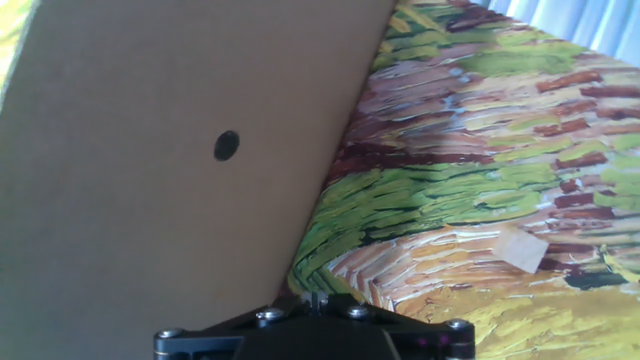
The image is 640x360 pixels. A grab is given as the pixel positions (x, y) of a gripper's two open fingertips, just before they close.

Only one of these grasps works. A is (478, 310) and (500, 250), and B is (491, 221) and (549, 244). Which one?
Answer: B

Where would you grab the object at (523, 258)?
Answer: [[506, 269], [522, 222]]

